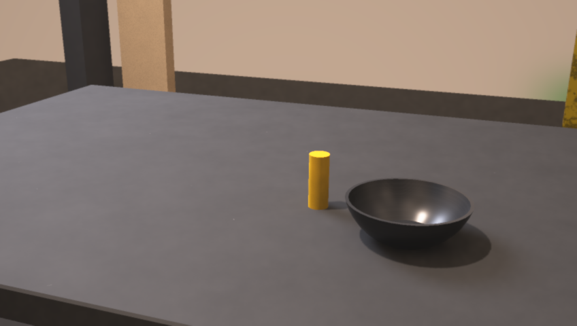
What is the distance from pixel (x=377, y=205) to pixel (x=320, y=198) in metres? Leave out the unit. 0.057
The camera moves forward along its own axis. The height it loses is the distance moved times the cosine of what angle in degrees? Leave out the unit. 71
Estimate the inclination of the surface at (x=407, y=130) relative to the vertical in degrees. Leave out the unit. 90
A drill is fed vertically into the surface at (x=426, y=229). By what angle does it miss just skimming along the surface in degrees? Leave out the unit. 20
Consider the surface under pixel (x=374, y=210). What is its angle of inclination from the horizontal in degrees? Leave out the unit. 47
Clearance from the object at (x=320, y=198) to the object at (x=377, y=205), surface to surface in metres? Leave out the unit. 0.037
